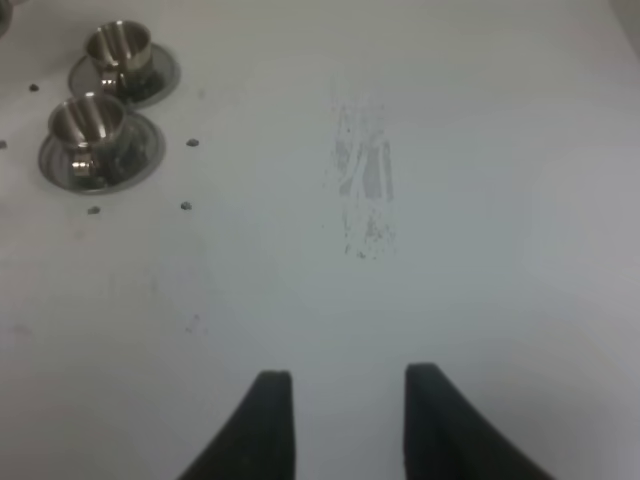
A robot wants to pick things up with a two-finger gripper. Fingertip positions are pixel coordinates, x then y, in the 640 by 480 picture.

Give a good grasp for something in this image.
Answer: [[36, 156], [148, 146]]

